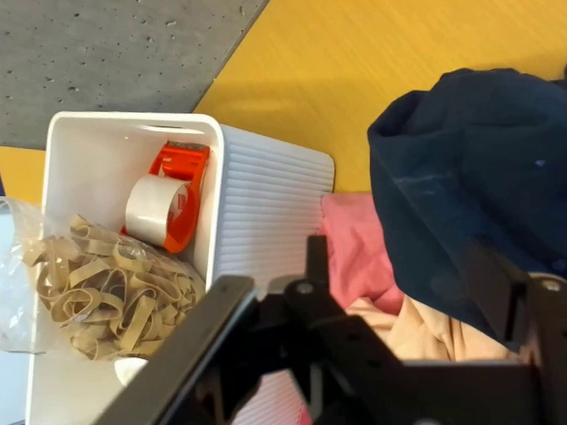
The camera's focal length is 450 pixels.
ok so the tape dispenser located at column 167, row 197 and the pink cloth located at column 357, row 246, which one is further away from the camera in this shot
That's the tape dispenser.
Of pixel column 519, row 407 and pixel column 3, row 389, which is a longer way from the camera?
Pixel column 3, row 389 sits farther back.
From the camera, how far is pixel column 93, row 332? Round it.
Close to 45 cm.
